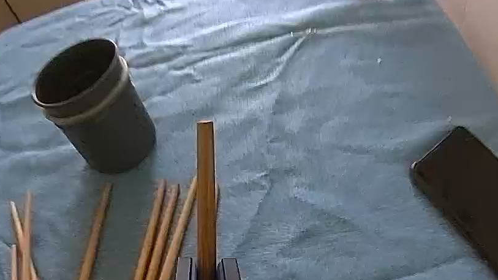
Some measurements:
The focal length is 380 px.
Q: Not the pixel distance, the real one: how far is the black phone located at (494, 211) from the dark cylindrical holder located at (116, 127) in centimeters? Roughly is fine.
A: 31 cm.
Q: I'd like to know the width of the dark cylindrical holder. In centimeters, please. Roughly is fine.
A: 7 cm.
